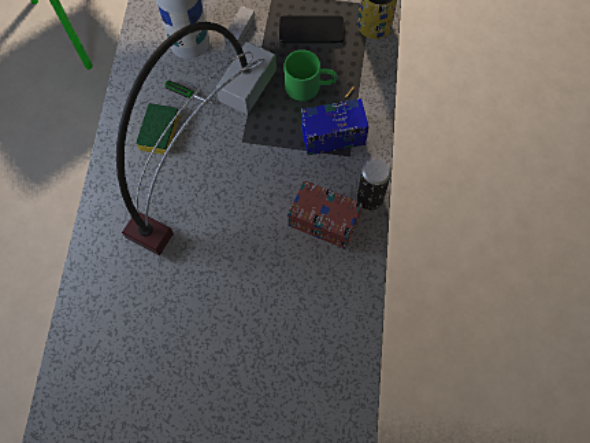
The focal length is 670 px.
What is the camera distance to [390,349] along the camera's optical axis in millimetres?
2055

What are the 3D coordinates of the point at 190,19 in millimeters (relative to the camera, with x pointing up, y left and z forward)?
(404, 209, 1334)

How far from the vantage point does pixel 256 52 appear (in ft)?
4.53

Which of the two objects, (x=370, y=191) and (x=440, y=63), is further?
(x=440, y=63)

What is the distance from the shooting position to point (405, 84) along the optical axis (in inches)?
93.93

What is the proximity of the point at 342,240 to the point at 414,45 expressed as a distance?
1416mm

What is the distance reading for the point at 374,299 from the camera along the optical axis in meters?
1.25

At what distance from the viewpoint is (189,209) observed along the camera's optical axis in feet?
4.34

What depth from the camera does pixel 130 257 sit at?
1.29m

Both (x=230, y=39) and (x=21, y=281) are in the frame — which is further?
(x=21, y=281)

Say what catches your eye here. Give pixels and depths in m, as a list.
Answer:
- phone [311, 29]: 1.461 m
- box [334, 126]: 1.296 m

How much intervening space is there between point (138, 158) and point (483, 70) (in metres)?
1.50

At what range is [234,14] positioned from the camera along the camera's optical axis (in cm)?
148.9

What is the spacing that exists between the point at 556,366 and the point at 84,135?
1726 millimetres

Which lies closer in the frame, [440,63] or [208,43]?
[208,43]

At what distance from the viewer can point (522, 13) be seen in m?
2.49

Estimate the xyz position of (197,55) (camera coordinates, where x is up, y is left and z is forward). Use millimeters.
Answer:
(360, 211, 1445)

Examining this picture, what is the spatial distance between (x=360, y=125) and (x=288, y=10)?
1.230 feet
